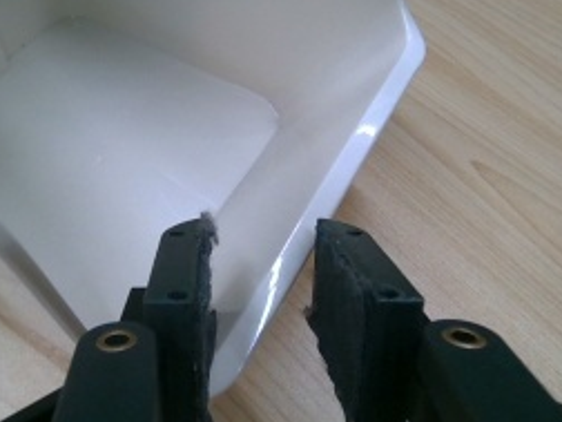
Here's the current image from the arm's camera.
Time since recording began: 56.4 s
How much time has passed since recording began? 56.4 s have passed since recording began.
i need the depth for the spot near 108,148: It's 18.2 cm away.
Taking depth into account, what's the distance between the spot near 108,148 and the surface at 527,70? Best guess: 18.9 cm.
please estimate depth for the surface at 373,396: It's 7.5 cm away.
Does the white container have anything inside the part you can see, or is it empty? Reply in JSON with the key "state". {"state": "empty"}
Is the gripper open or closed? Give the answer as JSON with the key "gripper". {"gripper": "open"}
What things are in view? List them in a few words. White container, wood-grain surface, black gripper jaws
